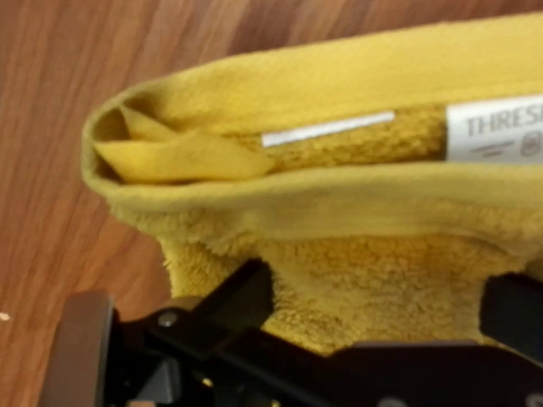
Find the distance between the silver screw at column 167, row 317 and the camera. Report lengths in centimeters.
The silver screw at column 167, row 317 sits about 11.2 cm away.
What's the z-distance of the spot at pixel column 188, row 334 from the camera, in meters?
Its depth is about 0.103 m.
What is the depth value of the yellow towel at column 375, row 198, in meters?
0.123 m, roughly.
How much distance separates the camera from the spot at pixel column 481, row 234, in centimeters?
12.5 cm or so.
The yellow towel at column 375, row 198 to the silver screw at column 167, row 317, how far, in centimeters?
Just about 6.8 cm.
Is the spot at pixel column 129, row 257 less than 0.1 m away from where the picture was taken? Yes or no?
no
